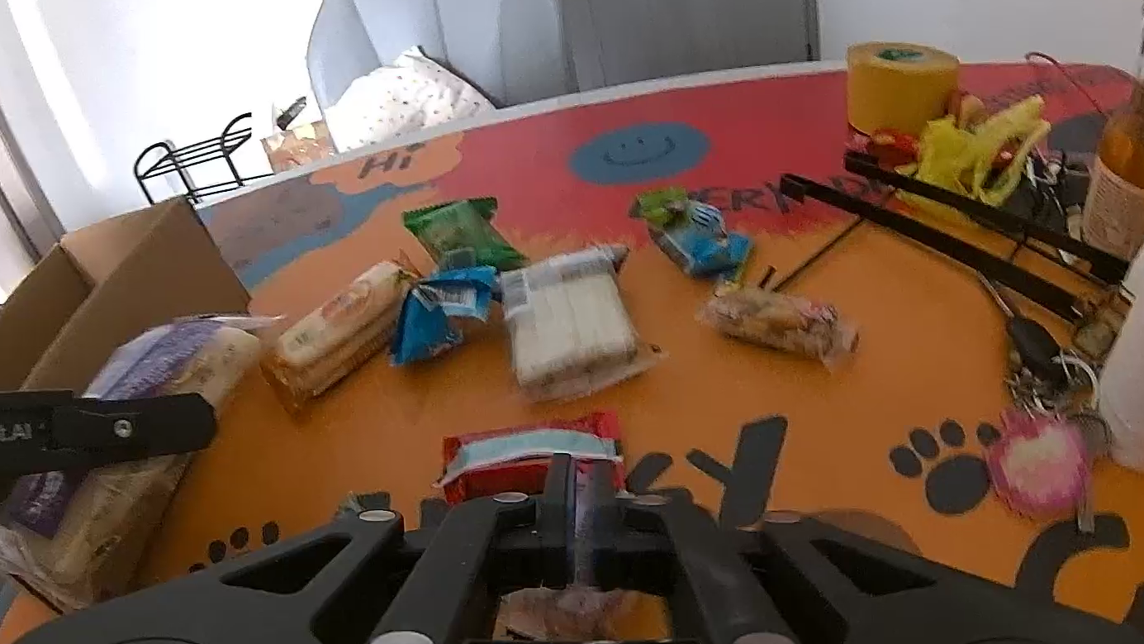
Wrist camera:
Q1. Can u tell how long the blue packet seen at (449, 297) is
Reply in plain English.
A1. The longest side of the blue packet seen at (449, 297) is approximately 0.053 metres.

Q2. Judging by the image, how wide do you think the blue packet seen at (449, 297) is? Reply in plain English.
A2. The estimated width of the blue packet seen at (449, 297) is 0.034 metres.

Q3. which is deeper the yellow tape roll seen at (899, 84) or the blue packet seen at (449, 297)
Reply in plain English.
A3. Comparing the blue packet seen at (449, 297) and the yellow tape roll seen at (899, 84), the more distant object is the yellow tape roll.

